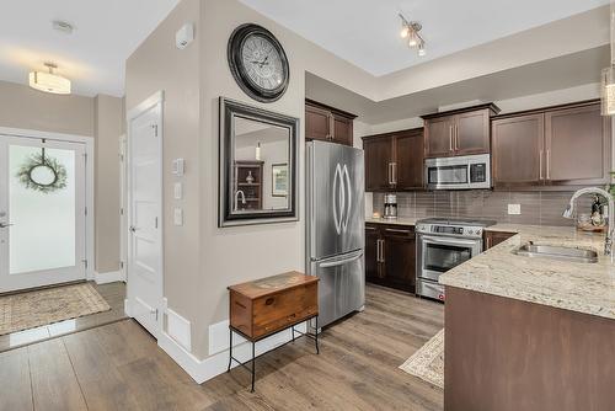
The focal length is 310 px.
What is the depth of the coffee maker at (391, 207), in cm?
474.2
